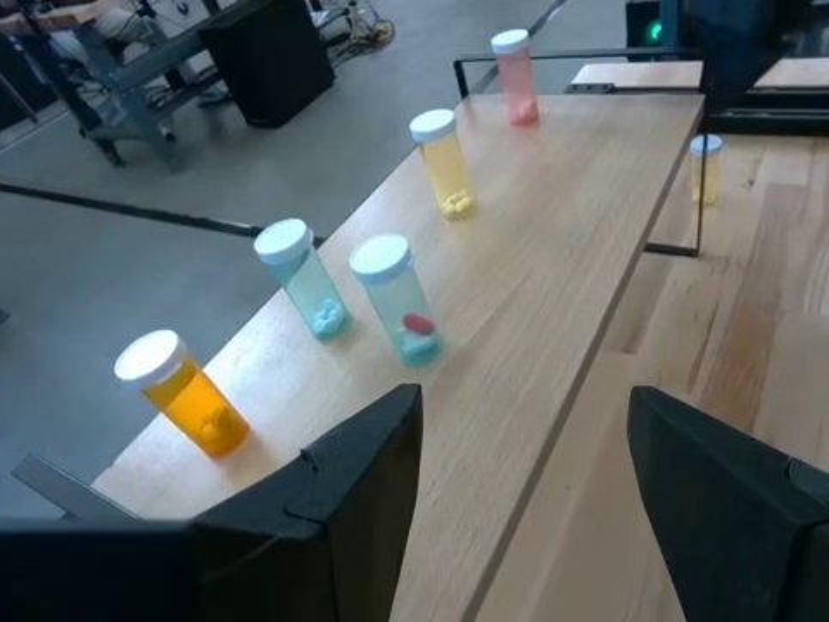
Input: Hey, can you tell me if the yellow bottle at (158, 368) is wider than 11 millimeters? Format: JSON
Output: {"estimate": true}
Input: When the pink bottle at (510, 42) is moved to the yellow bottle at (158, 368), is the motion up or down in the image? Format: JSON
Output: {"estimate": "down"}
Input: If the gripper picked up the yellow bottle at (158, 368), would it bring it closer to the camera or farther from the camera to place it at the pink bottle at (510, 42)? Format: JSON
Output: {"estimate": "farther"}
